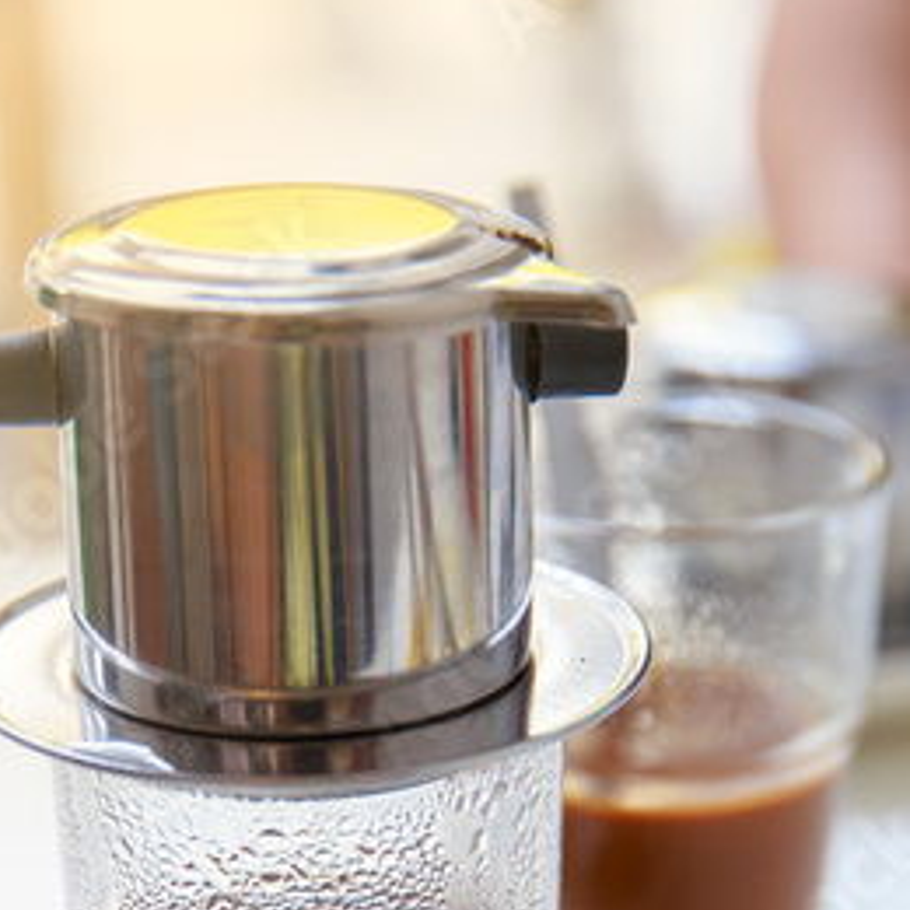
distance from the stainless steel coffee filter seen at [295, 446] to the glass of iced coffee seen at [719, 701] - 166 mm.
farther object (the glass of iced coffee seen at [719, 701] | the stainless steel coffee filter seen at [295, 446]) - The glass of iced coffee.
